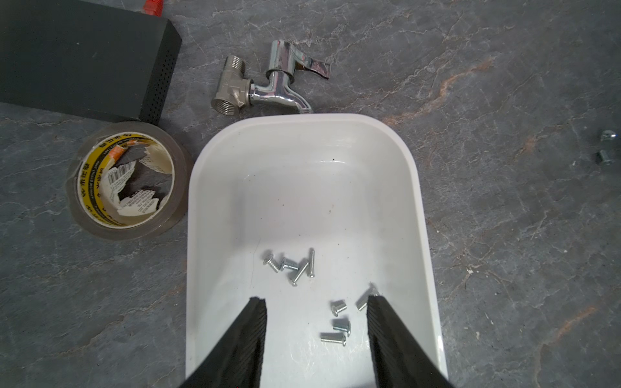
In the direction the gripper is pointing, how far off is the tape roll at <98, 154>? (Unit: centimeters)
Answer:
About 12.4 centimeters
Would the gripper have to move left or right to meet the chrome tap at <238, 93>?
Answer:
Left
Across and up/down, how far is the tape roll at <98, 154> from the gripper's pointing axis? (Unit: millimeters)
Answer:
Left by 193 millimeters, then up by 26 millimeters
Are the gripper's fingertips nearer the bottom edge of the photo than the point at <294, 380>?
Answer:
No
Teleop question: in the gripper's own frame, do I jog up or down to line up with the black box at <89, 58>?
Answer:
Up
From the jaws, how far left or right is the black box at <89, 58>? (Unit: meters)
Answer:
Left by 0.205 meters
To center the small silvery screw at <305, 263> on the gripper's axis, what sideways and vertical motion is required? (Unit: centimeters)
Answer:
Left by 0.8 centimeters, then down by 6.3 centimeters
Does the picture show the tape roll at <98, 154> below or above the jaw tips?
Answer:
Above
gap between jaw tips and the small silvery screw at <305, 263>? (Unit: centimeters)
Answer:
About 11.0 centimeters
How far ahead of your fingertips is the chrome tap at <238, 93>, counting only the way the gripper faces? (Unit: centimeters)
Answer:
About 16.0 centimeters
